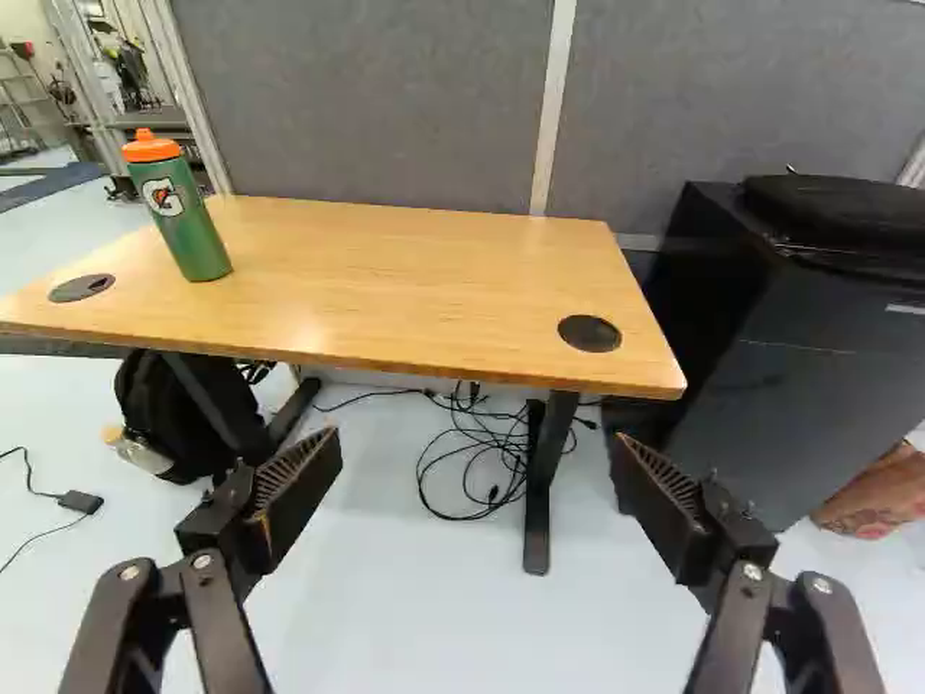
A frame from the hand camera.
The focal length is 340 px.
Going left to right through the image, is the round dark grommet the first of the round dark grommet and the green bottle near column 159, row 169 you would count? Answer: no
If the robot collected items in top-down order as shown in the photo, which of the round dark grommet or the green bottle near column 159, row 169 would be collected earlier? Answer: the green bottle
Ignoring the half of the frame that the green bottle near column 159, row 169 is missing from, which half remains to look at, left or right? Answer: left
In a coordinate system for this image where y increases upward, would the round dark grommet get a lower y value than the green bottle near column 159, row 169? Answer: yes
